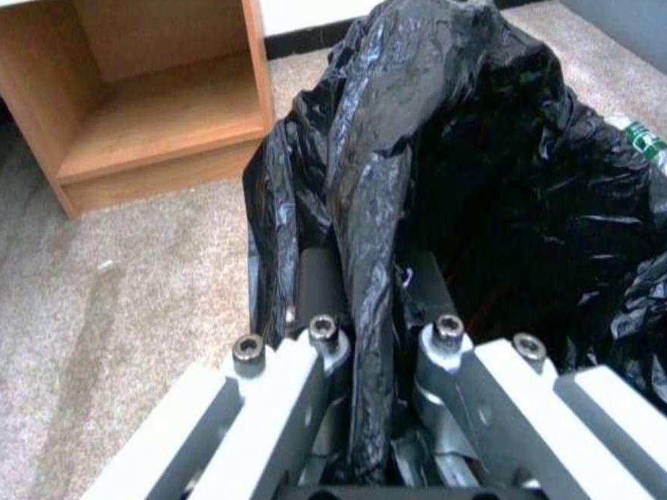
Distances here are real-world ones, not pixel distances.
The distance separating pixel [46, 391] and pixel [610, 51] is roughly 117 centimeters.
The distance from pixel [80, 32] to pixel [154, 39] is 14 centimeters.
The estimated depth of pixel [148, 151] from the camera is 65 centimeters.
Of pixel [655, 128] and pixel [610, 51], the one nearer the lens is pixel [655, 128].
